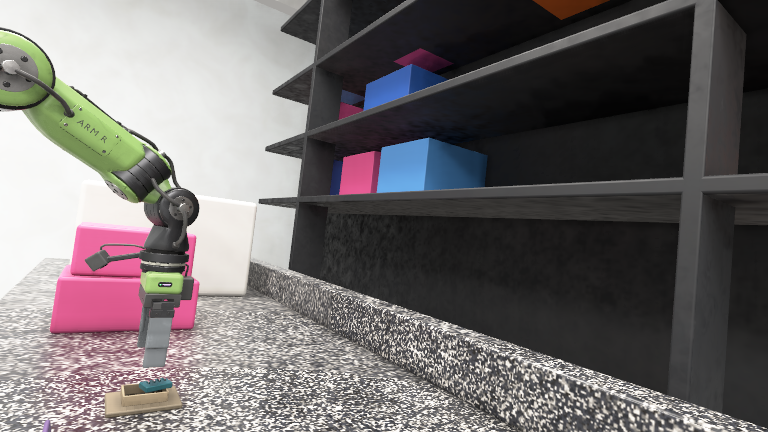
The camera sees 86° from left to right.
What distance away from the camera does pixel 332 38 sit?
6.719 feet

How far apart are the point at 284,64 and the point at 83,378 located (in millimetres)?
3923

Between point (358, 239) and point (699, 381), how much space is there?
5.989 ft

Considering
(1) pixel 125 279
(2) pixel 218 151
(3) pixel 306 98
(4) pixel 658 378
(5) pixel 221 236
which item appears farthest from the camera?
(2) pixel 218 151

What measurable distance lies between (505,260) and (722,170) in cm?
85.0

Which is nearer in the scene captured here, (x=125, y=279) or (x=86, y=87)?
(x=125, y=279)

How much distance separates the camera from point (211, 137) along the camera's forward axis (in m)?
3.767

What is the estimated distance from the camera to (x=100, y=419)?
22.60 inches

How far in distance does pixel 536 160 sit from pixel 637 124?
1.093 ft

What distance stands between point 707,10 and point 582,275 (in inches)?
30.99

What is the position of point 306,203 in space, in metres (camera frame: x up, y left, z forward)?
(0.060, 0.369, 1.955)

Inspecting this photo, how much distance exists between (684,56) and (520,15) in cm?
64.9

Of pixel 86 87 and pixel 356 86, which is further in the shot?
pixel 86 87

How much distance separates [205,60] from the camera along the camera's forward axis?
3.725m

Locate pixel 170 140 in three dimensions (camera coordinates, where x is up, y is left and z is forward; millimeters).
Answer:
(658, 1861, 3576)

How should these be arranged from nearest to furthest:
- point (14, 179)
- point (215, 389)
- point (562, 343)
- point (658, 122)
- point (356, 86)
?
point (215, 389) → point (658, 122) → point (562, 343) → point (356, 86) → point (14, 179)

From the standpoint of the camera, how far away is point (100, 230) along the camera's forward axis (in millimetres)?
972

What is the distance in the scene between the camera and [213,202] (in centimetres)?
155.9

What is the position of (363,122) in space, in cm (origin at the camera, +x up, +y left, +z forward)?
(36.9, 8.1, 161.6)

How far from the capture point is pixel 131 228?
1034 millimetres

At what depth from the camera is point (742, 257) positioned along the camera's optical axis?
0.954 m

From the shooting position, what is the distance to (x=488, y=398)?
73.8 cm
